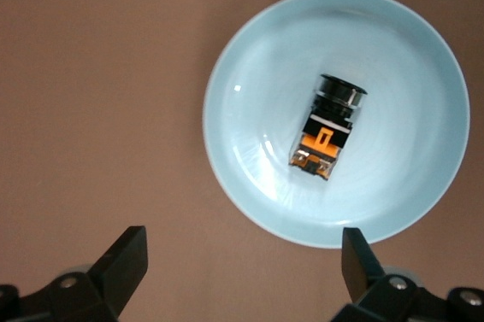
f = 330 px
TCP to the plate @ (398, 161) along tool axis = 0.09 meters.
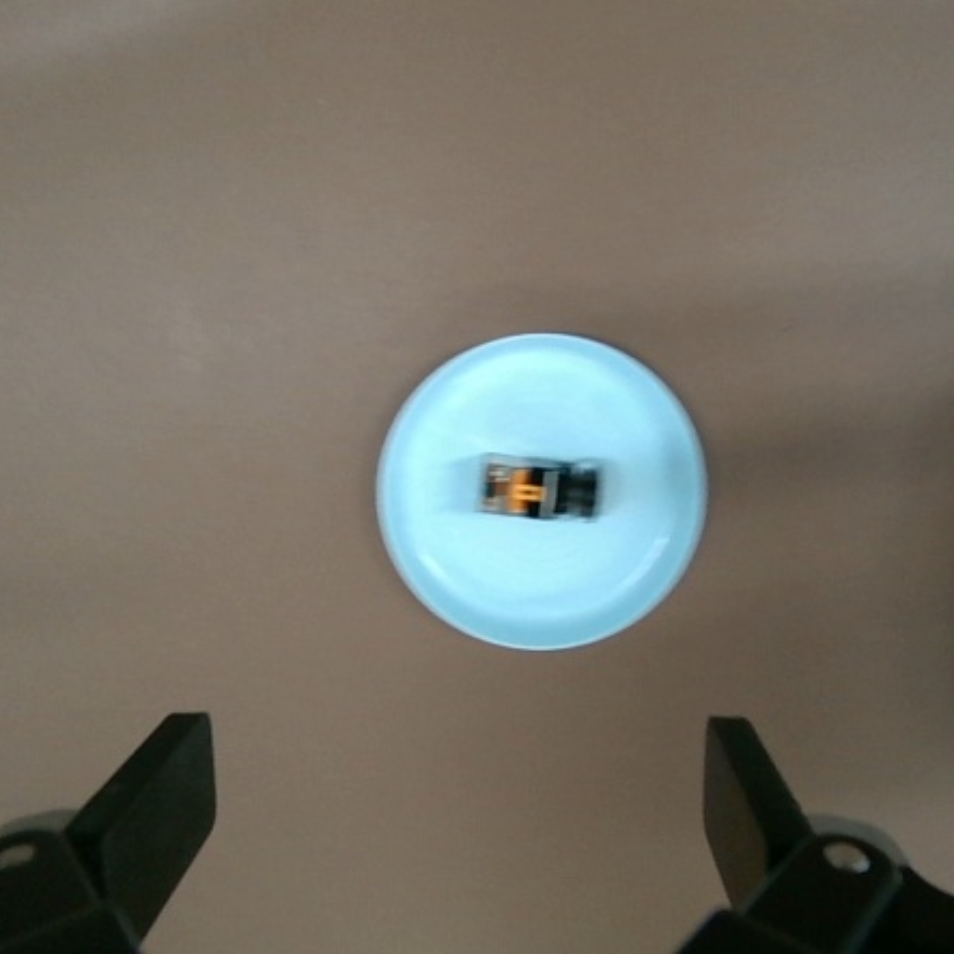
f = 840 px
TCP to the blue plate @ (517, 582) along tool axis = 0.34 meters.
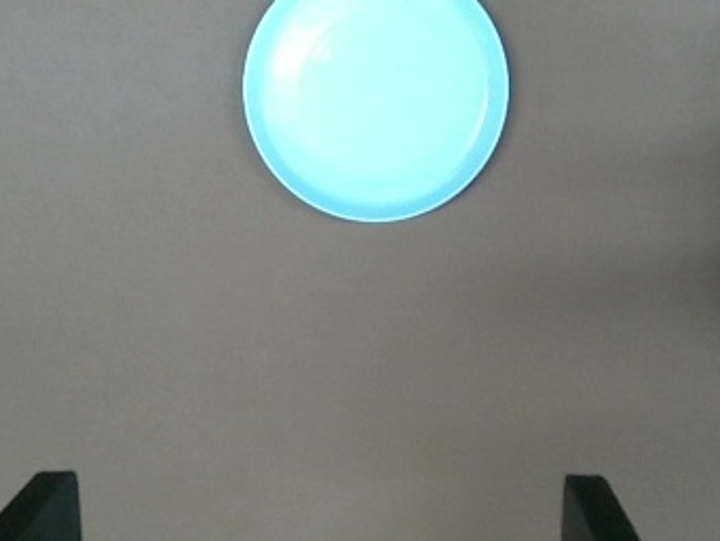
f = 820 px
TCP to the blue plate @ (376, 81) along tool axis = 0.43 meters.
